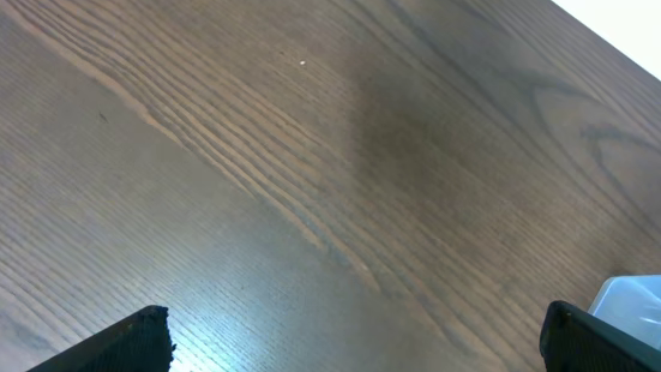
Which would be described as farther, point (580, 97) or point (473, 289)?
point (580, 97)

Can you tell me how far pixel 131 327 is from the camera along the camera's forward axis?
0.270 feet

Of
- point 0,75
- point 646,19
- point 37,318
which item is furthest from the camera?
point 646,19

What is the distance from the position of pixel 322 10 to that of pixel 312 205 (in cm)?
19.5

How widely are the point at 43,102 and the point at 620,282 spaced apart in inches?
21.98

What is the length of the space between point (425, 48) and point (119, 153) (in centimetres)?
30.4

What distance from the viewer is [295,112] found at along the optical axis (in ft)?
1.206

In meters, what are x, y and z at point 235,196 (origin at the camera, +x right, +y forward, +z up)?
(-0.084, 0.350, -0.009)

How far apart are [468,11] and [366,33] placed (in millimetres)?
115

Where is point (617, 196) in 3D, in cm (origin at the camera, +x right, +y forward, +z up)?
(29.8, 38.9, -1.1)

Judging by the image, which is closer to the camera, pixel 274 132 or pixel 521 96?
pixel 274 132

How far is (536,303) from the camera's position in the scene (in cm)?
36.3

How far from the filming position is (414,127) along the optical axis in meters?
0.377

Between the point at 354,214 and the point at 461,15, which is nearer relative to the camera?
the point at 354,214

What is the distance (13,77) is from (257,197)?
0.233 m

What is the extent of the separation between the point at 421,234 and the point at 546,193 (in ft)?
0.454

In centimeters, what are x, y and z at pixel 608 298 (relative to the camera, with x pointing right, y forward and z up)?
(26.9, 36.1, -10.8)

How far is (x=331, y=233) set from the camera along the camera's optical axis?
354 mm

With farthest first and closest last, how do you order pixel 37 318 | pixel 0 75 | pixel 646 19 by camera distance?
pixel 646 19, pixel 0 75, pixel 37 318

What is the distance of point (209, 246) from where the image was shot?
0.341 metres

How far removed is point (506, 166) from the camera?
381 millimetres

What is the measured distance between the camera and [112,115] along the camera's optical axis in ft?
1.148

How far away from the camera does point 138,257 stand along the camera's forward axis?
1.097 ft
